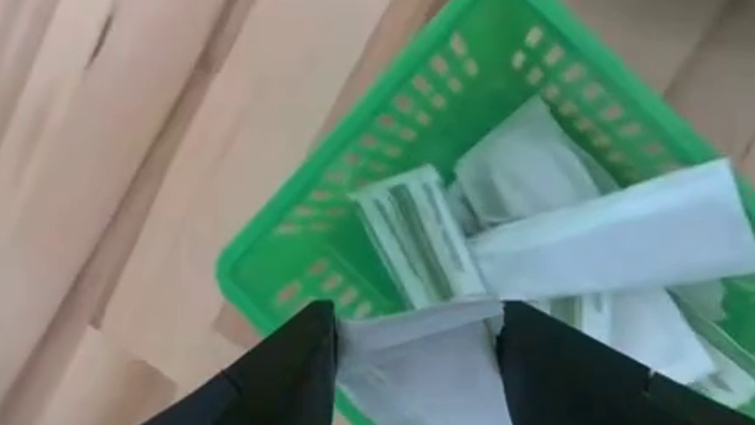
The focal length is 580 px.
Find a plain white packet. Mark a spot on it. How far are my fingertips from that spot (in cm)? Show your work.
Where the fingertips would meet: at (422, 330), depth ≈ 11.0 cm
Plain white packet: at (660, 234), depth ≈ 14.3 cm
Ahead = object depth − fingertip depth = 14.3 − 11.0 = 3.3 cm
Right of the fingertips ≈ 6.2 cm
Down from the fingertips ≈ -1.8 cm
Total distance = √(ahead² + right² + down²) = √(3.3² + 6.2² + (-1.8)²) = 7.3 cm
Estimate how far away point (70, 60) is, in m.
0.221
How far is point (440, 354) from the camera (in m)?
0.119
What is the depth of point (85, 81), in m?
0.221
